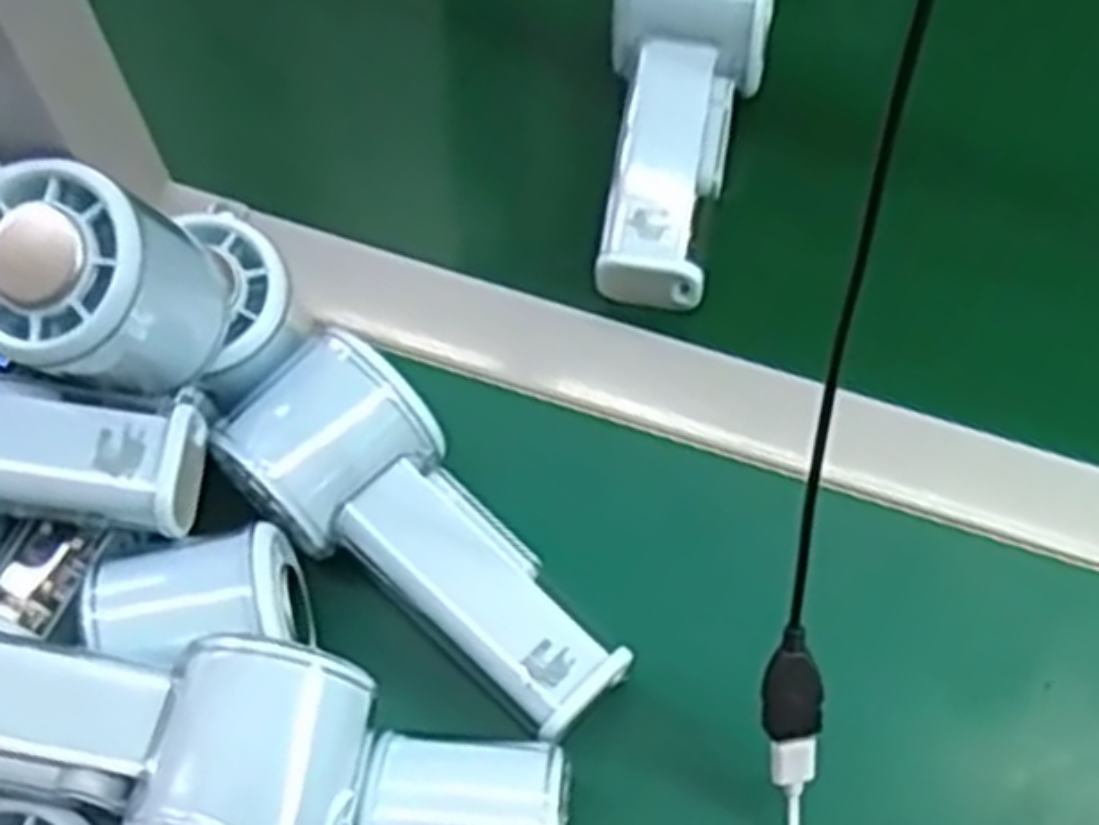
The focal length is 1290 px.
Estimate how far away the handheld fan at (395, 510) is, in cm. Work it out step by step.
Edges: (267, 376), (588, 708)
Physical span ≈ 15.1 cm
Span in pixels = √((588 − 267)² + (708 − 376)²) = 462 px
Depth = focal length × physical span ÷ span in pixels = 1290 × 15.1 ÷ 462 = 42.2 cm
